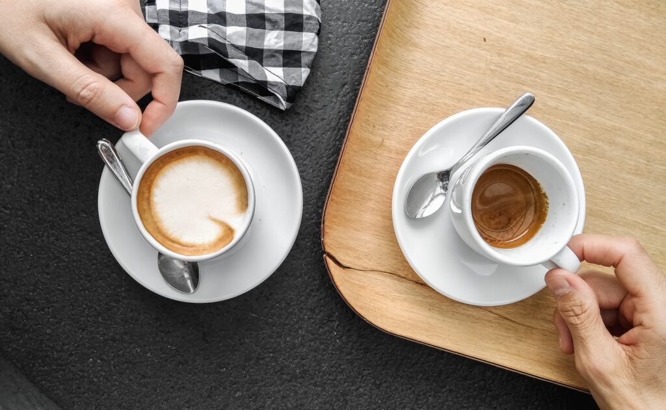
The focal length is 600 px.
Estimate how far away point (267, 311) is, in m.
0.412
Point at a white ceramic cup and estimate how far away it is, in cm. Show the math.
Location: (553, 224)
Edge pixels: (461, 169), (579, 262)
Span in pixels = √((579 − 461)² + (262 − 169)²) = 150 px
Physical span ≈ 8.0 cm
Depth = focal length × physical span / span in pixels = 600 × 8.0 / 150 = 32.0 cm
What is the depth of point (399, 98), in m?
0.353
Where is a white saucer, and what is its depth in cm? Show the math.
Location: (261, 228)
Edge pixels: (128, 272), (285, 148)
Span in pixels = √((285 − 128)² + (272 − 148)²) = 200 px
Physical span ≈ 12.1 cm
Depth = focal length × physical span / span in pixels = 600 × 12.1 / 200 = 36.3 cm
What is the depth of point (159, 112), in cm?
34.0
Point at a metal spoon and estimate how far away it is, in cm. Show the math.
Location: (165, 264)
Edge pixels: (100, 140), (190, 293)
Span in pixels = √((190 − 100)² + (293 − 140)²) = 178 px
Physical span ≈ 10.7 cm
Depth = focal length × physical span / span in pixels = 600 × 10.7 / 178 = 36.1 cm
